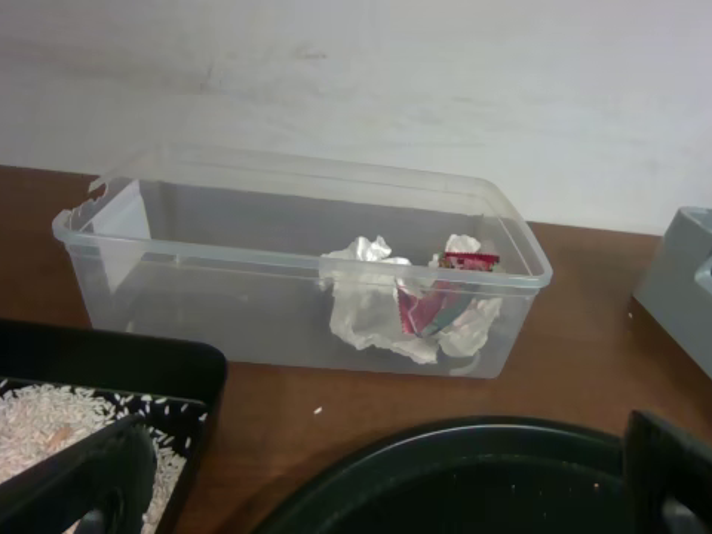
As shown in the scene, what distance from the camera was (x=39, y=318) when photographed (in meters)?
0.372

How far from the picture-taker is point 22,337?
0.991ft

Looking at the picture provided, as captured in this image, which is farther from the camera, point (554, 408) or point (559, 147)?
point (559, 147)

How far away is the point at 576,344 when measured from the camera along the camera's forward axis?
0.416 metres

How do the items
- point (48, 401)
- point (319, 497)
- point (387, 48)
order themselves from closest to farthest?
point (319, 497) → point (48, 401) → point (387, 48)

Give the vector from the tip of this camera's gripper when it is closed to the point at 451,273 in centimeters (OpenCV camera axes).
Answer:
(5.4, -3.0, 20.2)

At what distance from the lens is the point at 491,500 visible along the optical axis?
0.266 meters

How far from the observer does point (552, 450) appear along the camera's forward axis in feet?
0.965

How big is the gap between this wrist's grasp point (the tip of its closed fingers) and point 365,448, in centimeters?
19.0

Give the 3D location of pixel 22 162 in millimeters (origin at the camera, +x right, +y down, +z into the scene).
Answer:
(-396, -125, 602)

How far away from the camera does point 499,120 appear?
0.577 m

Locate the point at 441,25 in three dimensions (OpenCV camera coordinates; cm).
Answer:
(9.5, -26.6, 52.5)

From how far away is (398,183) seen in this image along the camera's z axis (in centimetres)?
44.0

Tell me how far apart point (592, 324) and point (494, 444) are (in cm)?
21.6

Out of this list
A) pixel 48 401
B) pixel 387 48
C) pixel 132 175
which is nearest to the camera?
pixel 48 401

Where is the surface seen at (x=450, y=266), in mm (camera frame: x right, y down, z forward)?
(78, -1, 394)

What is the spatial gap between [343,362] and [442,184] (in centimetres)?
19.3

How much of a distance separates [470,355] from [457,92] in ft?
1.148

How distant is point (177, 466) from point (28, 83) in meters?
0.499

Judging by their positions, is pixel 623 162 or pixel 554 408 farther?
pixel 623 162

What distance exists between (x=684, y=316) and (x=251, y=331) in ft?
1.287

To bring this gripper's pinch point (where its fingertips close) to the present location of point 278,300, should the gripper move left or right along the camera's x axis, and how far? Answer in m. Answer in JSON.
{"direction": "left", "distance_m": 0.055}

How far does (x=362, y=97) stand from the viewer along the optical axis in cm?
56.5

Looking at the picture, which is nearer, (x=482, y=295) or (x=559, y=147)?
(x=482, y=295)

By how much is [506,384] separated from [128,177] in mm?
336

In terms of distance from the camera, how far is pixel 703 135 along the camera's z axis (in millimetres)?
584

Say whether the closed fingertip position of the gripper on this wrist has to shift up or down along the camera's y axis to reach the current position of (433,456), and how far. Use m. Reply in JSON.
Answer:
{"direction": "down", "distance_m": 0.079}
